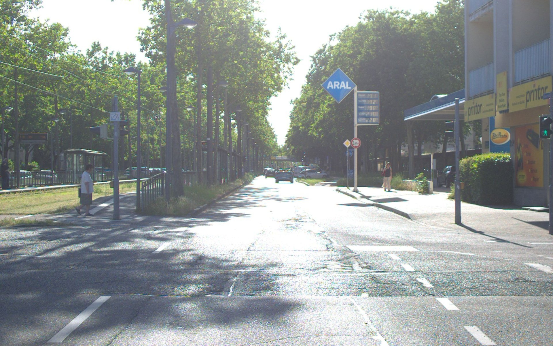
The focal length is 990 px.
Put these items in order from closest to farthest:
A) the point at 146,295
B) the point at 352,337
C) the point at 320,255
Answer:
the point at 352,337, the point at 146,295, the point at 320,255

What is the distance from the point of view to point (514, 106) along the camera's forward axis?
1206 inches

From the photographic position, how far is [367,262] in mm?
15194

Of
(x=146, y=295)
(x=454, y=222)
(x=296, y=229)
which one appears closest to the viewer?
(x=146, y=295)

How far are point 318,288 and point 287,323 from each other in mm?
2570

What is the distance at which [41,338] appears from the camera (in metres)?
8.35

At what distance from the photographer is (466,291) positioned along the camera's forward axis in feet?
38.7

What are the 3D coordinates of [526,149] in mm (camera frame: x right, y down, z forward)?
(9012, -705, 35364)

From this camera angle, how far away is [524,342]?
8326 mm

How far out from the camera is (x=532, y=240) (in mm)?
21400

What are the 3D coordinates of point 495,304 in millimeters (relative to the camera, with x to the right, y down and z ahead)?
(2359, 1434, 10557)

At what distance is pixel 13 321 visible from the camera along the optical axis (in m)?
9.21

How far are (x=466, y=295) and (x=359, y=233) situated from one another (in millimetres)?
11405

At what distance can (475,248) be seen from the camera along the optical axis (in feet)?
61.4

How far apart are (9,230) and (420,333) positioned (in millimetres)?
14526

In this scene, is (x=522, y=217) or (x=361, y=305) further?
(x=522, y=217)

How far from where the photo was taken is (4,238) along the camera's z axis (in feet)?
62.7

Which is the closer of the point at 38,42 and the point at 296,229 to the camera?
the point at 296,229

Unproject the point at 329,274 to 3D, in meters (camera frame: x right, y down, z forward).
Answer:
(0.74, 1.41, 13.29)

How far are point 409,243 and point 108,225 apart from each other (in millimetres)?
8012

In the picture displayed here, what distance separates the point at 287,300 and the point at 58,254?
641 cm

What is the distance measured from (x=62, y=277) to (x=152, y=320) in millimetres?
3704

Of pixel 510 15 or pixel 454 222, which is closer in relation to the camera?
pixel 454 222
